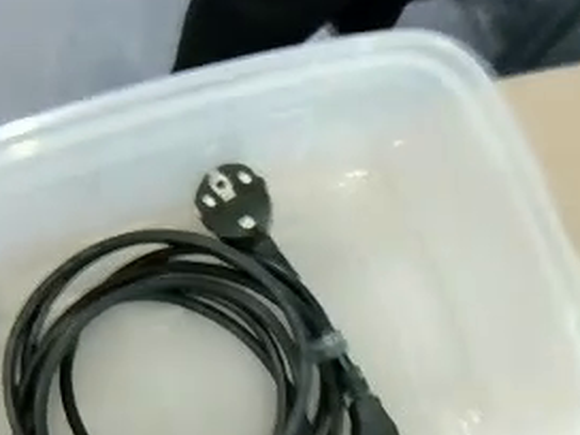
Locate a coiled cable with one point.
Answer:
[163,412]

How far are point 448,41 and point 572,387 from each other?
16.3 centimetres

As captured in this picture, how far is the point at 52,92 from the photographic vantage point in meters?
1.357

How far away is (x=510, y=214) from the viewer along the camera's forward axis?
1.109 feet

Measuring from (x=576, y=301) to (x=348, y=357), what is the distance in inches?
4.45

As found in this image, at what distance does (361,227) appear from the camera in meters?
0.423

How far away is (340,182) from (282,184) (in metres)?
0.033

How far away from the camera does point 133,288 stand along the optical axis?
1.186ft

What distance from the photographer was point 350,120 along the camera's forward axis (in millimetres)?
387

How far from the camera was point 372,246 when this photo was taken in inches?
16.56

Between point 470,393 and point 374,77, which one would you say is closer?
point 374,77

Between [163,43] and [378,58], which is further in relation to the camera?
[163,43]

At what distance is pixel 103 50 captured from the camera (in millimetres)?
1408

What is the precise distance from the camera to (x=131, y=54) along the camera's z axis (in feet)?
4.643

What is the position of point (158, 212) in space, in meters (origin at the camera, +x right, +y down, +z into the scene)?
(-0.065, -0.003, 0.380)

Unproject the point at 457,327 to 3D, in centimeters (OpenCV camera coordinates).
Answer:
(8.9, 5.6, 39.9)

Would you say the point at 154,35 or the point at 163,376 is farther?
the point at 154,35

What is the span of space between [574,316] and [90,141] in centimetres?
21.6
